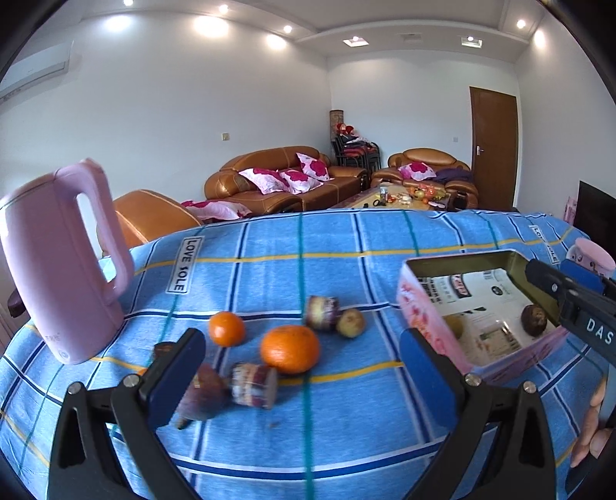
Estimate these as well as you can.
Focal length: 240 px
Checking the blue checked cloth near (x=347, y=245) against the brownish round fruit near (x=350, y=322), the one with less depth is the brownish round fruit.
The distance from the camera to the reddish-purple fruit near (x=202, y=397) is 13 cm.
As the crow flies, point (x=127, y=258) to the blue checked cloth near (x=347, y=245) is 27 cm.
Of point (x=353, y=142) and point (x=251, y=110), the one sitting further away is point (x=353, y=142).
